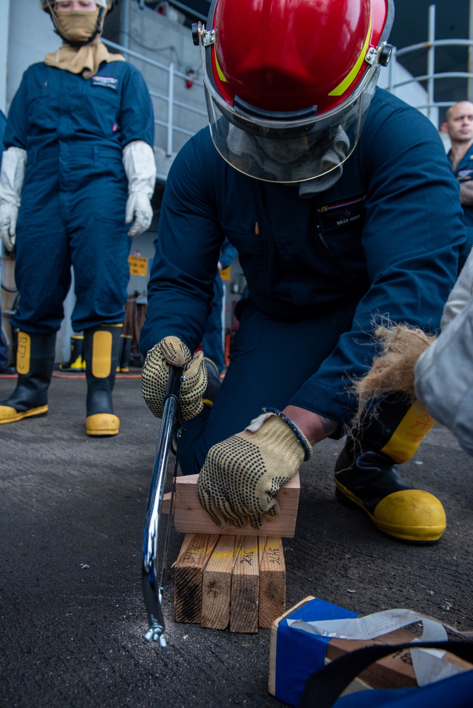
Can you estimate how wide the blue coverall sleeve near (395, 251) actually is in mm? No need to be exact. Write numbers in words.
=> One hundred fifty-three millimetres
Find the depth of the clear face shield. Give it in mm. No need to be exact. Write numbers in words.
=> One thousand one hundred ninety-four millimetres
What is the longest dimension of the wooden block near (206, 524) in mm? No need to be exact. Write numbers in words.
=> Two hundred one millimetres
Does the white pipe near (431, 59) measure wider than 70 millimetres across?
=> No
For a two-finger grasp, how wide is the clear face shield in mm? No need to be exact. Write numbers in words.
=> Two hundred forty-five millimetres
